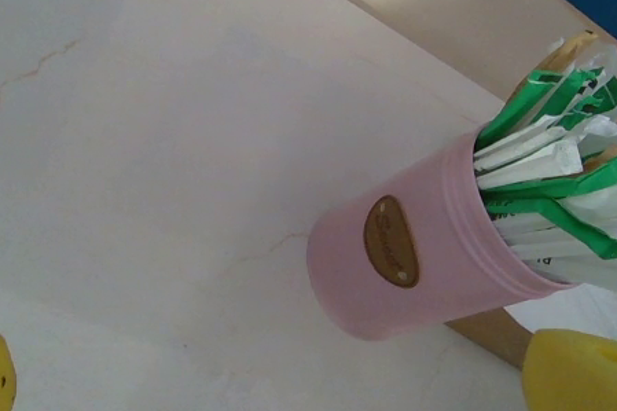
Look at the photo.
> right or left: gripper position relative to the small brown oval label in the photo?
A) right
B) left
B
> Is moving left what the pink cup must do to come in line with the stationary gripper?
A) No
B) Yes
B
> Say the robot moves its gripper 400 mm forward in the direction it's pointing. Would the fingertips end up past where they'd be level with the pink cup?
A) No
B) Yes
B
